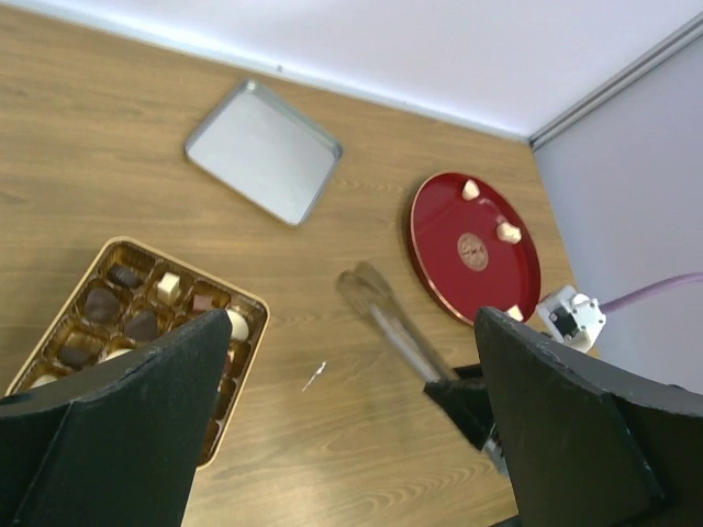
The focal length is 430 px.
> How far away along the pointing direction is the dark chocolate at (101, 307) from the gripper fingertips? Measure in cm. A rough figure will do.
About 15 cm along the axis.
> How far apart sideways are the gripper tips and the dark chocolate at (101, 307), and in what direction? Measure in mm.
Looks like 246 mm to the left.
